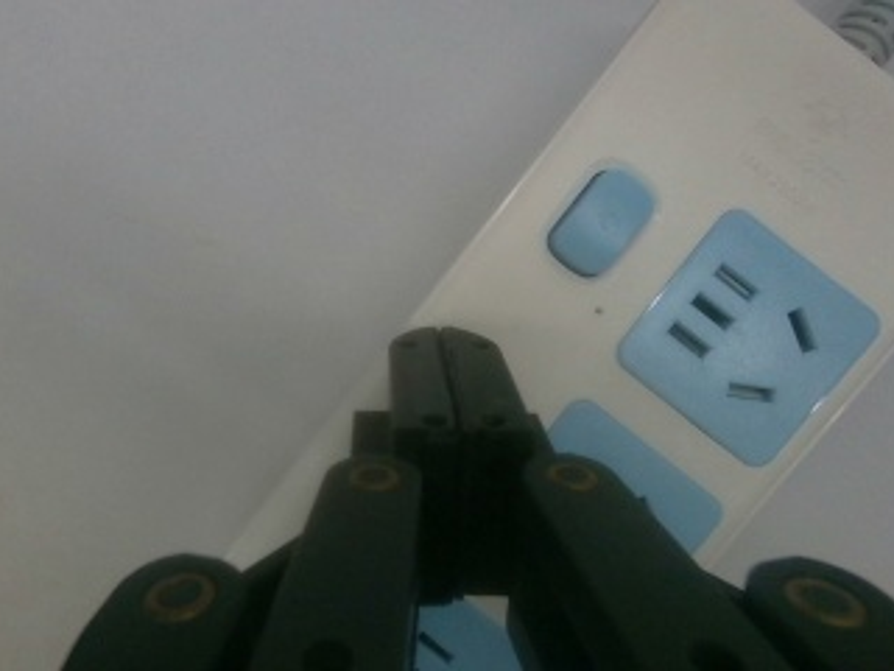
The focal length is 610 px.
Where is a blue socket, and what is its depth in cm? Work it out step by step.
Pixel: (747, 336)
Edge pixels: (687, 416), (809, 263)
Size in the image = √((809 - 687)² + (416 - 263)²) = 196 px
Physical size ≈ 3.4 cm
Distance from the camera = focal length × physical size / size in the image = 610 × 3.4 / 196 = 10.6 cm
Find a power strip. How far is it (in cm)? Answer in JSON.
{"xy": [521, 322], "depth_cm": 10.9}
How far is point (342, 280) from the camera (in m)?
0.139
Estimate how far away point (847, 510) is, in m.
0.139
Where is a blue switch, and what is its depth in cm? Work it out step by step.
Pixel: (602, 222)
Edge pixels: (566, 267), (635, 179)
Size in the image = √((635 - 566)² + (267 - 179)²) = 112 px
Physical size ≈ 1.9 cm
Distance from the camera = focal length × physical size / size in the image = 610 × 1.9 / 112 = 10.3 cm
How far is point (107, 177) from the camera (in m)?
0.140
